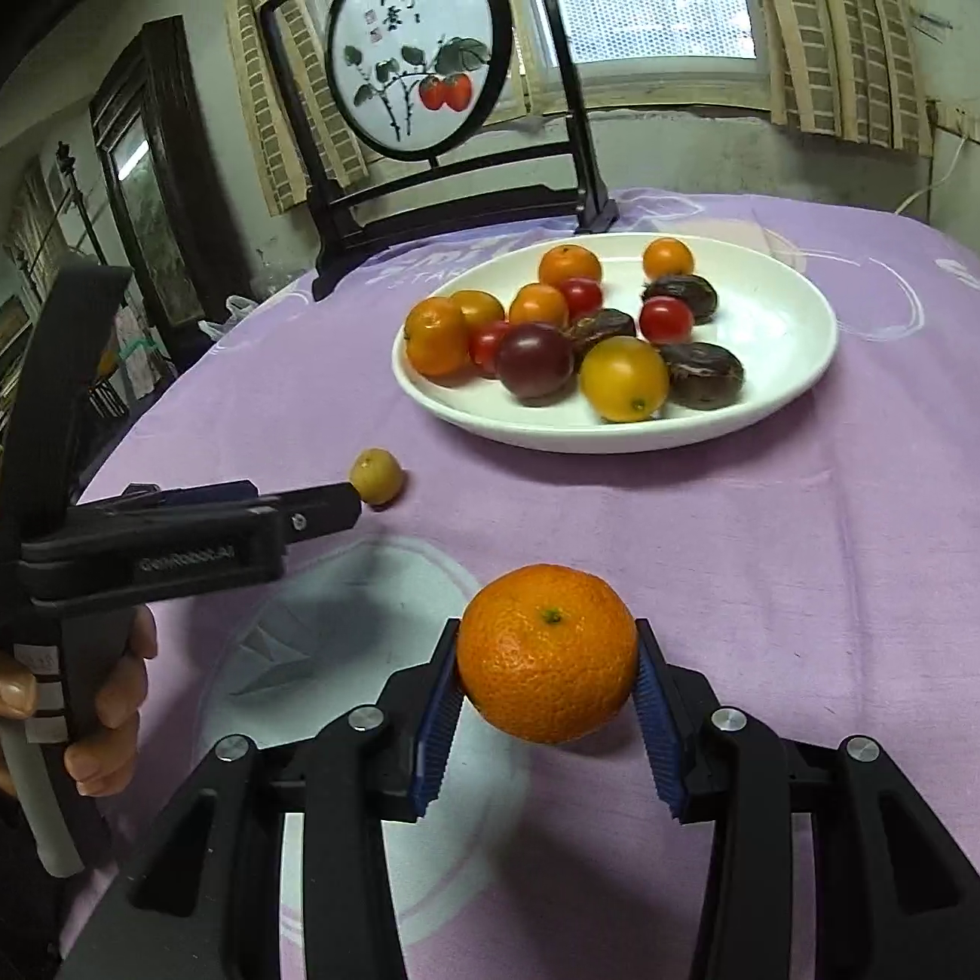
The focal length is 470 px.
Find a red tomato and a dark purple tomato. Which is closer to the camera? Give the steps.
Red tomato: at (666, 321), depth ≈ 23.1 cm
Dark purple tomato: at (536, 365), depth ≈ 21.0 cm
Comparison: 21.0 < 23.1
Closer to the camera: dark purple tomato
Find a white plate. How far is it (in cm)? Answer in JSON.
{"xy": [774, 321], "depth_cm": 24.5}
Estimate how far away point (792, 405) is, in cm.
20.3
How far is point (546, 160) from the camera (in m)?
0.866
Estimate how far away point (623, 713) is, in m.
0.134
